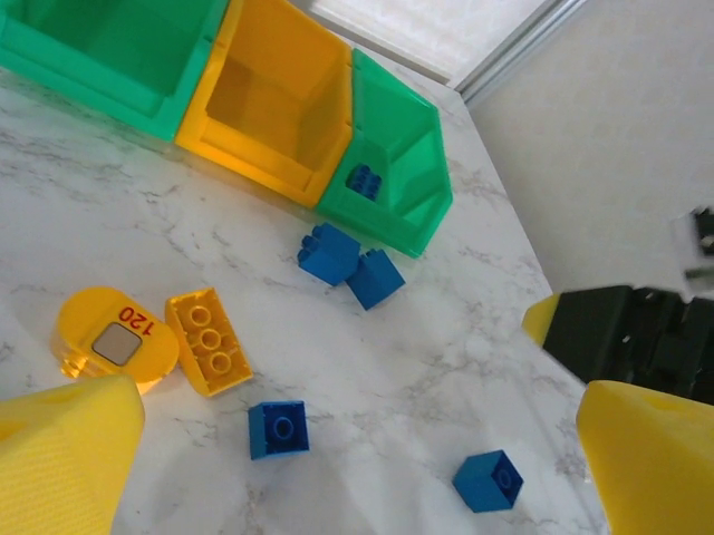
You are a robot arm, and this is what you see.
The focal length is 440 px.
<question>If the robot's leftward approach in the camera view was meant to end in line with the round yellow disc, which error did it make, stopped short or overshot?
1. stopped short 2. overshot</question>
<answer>1. stopped short</answer>
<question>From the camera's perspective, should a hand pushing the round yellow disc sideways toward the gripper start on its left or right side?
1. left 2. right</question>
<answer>1. left</answer>
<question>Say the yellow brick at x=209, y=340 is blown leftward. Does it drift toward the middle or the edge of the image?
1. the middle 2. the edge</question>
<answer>2. the edge</answer>
